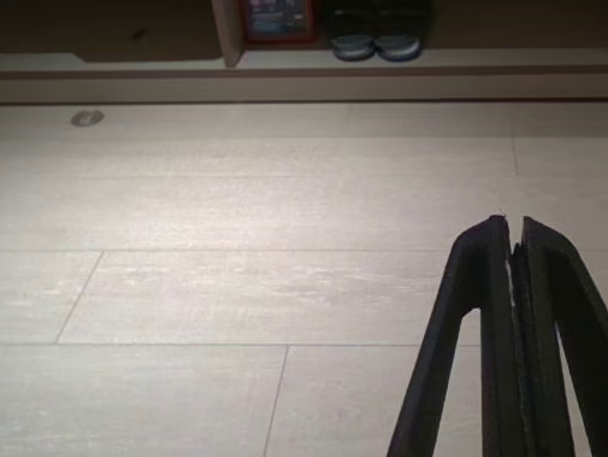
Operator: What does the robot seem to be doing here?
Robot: Possibly approaching something on the floor
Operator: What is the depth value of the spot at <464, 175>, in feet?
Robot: I'd estimate 4.3 ft.
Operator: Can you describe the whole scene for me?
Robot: A black gripper with its fingers close together reaches over a pale, plank-patterned floor. A small, roundish greyish object lies on the floor at the upper left. Along the top is a low shelf or cabinet holding a red-framed item and what looks like a pair of dark shoes.
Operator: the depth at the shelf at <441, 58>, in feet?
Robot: The camera is 4.9 ft from the shelf at <441, 58>.
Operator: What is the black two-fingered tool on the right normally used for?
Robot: Gripping and picking up objects
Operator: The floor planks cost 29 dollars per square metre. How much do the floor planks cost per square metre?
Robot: The floor planks cost 29 dollars per square metre.
